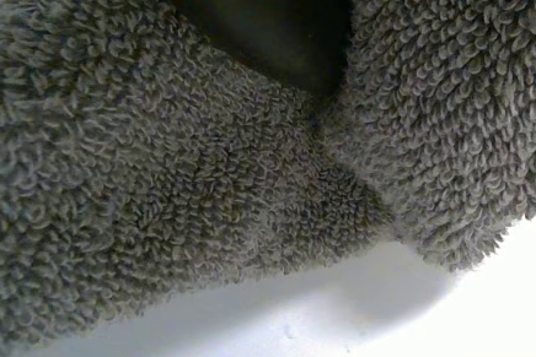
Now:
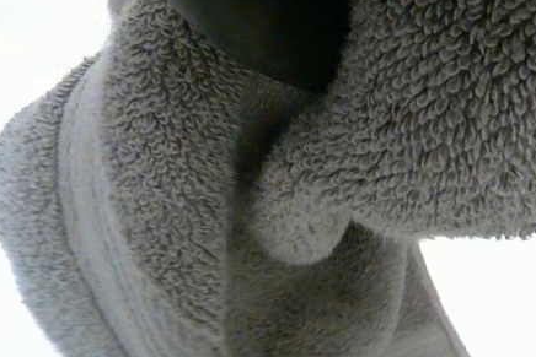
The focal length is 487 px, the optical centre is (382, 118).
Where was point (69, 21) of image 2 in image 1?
out of view
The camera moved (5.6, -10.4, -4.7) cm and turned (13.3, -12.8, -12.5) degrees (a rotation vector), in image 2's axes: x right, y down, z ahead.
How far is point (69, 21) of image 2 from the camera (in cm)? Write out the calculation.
Same point in image 1: out of view, so can't triangulate
Depth ≈ 41.0 cm
